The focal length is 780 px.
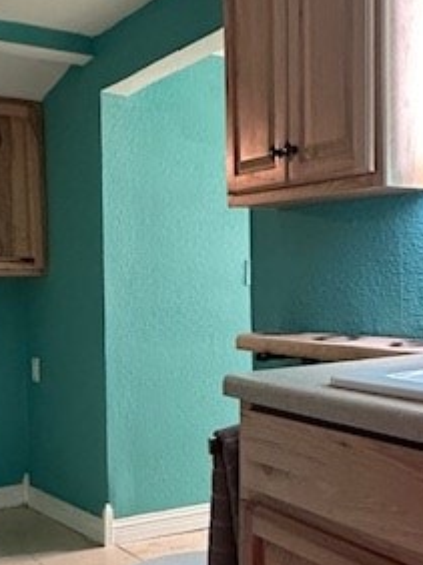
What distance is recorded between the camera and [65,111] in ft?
11.3

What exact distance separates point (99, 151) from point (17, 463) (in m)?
1.59

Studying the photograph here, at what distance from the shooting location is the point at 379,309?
1919mm

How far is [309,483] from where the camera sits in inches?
45.0

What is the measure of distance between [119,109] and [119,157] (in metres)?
0.18

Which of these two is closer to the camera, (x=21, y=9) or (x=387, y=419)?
(x=387, y=419)

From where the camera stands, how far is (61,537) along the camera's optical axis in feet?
10.7

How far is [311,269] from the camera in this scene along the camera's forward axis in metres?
2.15

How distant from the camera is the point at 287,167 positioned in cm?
193

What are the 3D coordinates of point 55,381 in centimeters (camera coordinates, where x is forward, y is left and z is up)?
(354, 70, -45)

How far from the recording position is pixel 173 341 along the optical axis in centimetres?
330

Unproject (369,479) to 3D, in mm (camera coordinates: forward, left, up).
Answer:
(1035, -216, -270)

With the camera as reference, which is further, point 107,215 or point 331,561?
point 107,215

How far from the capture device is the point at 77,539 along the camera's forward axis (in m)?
3.22

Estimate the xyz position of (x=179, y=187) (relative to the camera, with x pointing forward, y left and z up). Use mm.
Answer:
(3335, 129, 386)

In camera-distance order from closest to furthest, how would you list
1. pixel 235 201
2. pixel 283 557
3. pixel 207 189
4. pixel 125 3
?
pixel 283 557
pixel 235 201
pixel 125 3
pixel 207 189

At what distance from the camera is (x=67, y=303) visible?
344cm

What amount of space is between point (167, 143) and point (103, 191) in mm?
358

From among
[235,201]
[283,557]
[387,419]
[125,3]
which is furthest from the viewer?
[125,3]

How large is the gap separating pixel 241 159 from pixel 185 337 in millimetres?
1353

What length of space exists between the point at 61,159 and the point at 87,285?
59 cm

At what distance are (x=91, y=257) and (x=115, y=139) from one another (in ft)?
1.56

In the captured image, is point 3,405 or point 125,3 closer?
point 125,3
